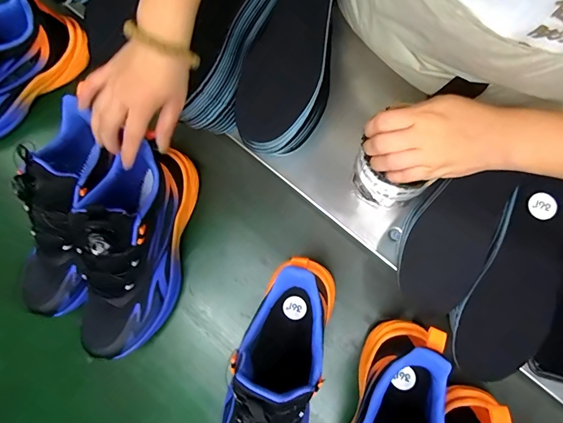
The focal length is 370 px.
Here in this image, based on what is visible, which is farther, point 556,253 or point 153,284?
point 153,284

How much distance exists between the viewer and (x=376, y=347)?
41.1cm

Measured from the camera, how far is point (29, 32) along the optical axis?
46.8cm

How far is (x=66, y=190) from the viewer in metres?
0.421

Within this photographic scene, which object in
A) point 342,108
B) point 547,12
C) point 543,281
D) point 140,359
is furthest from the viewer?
point 342,108

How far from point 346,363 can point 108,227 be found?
31.2 cm

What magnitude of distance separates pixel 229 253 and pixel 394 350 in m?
0.229

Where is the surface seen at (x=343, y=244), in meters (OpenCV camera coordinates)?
(0.080, 0.042, 0.474)

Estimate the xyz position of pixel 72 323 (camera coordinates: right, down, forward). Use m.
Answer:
(-0.278, 0.149, 0.511)

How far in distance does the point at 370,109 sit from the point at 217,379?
1.379 ft

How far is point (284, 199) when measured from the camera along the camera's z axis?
1.616 ft

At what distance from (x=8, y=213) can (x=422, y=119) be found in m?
1.265

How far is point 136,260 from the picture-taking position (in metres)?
0.410

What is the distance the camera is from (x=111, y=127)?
1.191 feet

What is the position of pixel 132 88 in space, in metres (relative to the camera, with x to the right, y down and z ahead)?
(-0.139, -0.115, 0.348)

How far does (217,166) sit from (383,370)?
315 millimetres

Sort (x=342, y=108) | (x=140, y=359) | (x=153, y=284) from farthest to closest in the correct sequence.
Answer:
(x=342, y=108) > (x=140, y=359) > (x=153, y=284)

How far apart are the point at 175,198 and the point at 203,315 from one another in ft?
0.501

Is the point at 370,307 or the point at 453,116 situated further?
the point at 370,307

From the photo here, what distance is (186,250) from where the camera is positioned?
1.605 ft

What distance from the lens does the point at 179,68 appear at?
0.351m

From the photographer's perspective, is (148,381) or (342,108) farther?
(342,108)

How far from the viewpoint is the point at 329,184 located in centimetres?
53.9
